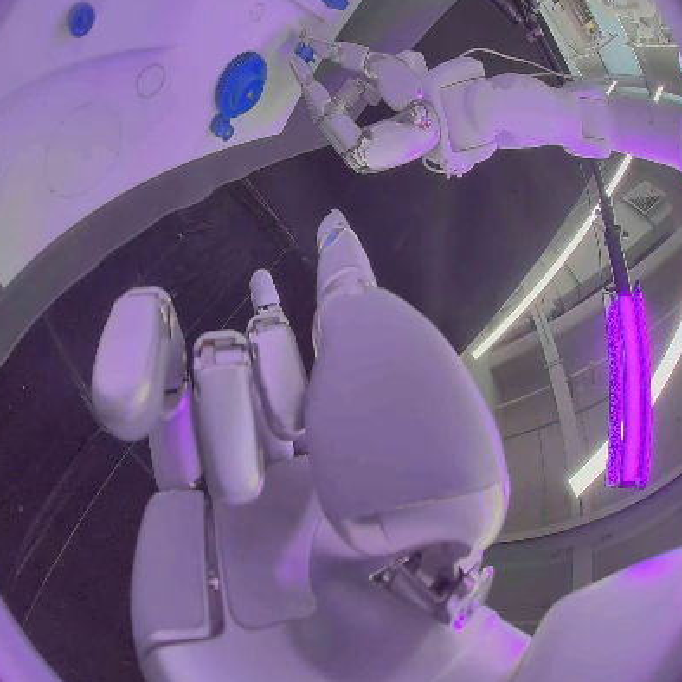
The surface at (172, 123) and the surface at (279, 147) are 27.2 cm apart.
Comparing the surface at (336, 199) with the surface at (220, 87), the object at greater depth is the surface at (336, 199).
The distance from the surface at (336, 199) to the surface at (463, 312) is 67.5 cm.
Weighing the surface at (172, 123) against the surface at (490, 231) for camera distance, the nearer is the surface at (172, 123).
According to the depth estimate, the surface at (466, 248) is 80.9 cm from the camera.
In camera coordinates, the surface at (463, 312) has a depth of 97.3 cm.
